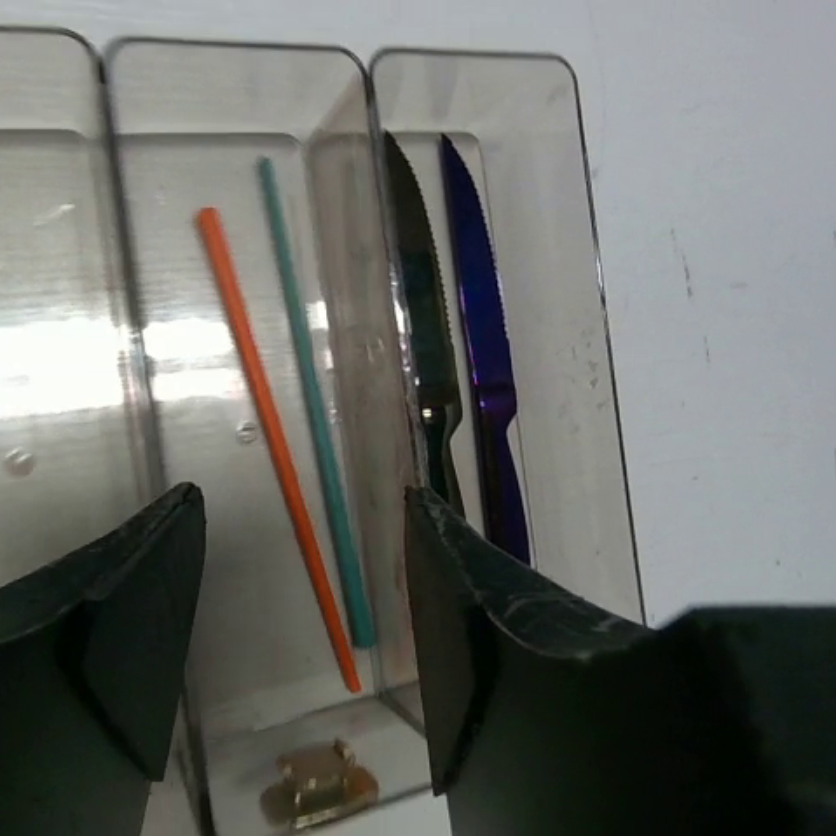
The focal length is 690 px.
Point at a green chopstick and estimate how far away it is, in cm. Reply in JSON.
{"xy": [362, 627], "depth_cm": 26.5}
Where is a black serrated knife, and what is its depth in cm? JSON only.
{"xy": [438, 393], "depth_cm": 27.6}
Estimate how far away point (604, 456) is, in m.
0.30
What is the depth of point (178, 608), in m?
0.13
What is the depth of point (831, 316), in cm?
35.3
